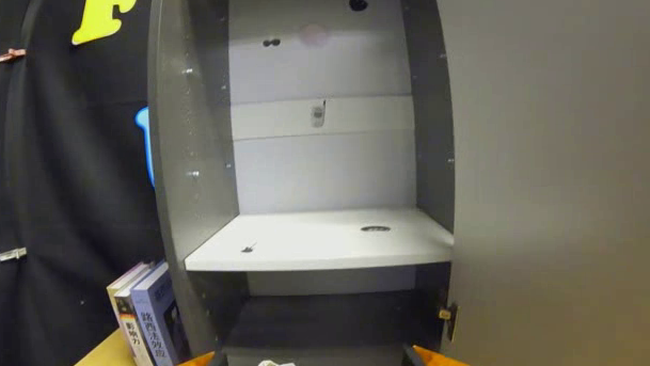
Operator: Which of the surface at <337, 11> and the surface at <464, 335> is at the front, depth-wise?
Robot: surface at <464, 335>
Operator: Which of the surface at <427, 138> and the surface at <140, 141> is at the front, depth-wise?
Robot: surface at <427, 138>
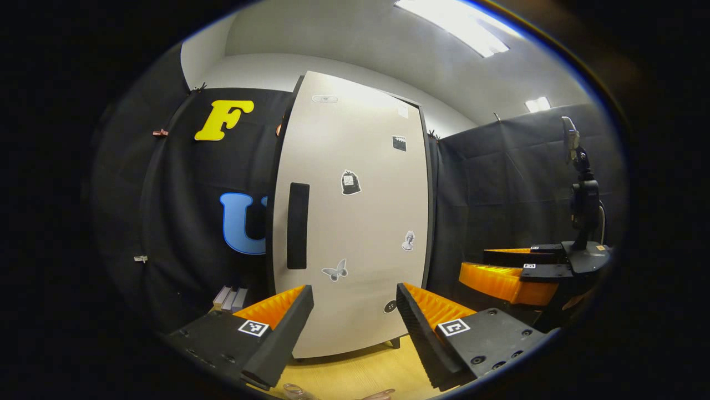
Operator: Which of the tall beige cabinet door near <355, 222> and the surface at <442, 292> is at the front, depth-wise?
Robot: tall beige cabinet door near <355, 222>
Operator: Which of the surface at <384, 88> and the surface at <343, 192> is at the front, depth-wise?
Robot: surface at <343, 192>
